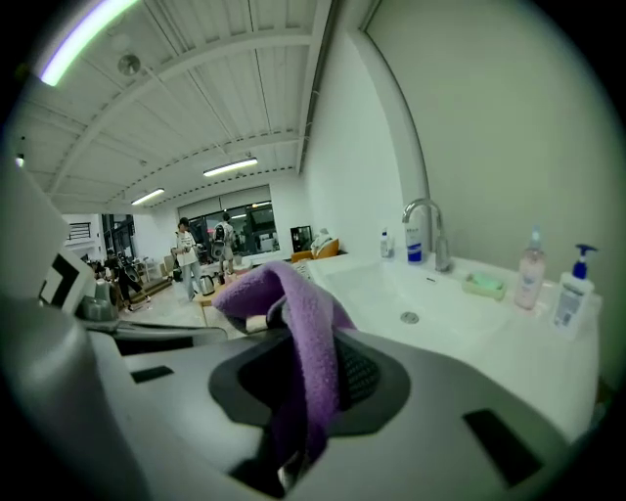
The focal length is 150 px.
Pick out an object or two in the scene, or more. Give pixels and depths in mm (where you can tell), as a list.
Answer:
- sink counter [527, 341]
- purple towel [298, 313]: 80 mm
- basin [411, 294]: 518 mm

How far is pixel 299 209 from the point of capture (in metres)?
4.108

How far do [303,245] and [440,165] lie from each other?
3753 millimetres

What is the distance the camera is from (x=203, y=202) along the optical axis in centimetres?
364.9

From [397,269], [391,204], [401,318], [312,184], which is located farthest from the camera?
[312,184]

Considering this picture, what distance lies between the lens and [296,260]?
8.788ft

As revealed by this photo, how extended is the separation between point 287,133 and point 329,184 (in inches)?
64.14

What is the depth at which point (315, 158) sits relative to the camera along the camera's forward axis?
220.2cm

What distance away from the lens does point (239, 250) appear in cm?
415.3

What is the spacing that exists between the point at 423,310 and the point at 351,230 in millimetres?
1025

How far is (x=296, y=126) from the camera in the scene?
2.216m

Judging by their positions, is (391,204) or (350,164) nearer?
(391,204)

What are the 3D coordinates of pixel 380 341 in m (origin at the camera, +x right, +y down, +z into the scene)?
(0.035, 0.047, 0.068)

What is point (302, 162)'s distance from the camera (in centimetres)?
350.9

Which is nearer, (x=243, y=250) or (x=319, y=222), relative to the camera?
(x=319, y=222)

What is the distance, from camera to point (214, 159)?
2.249 m

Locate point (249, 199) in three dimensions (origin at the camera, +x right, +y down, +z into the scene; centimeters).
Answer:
(-187.3, -154.3, 390.3)

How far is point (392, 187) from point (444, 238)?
0.439m
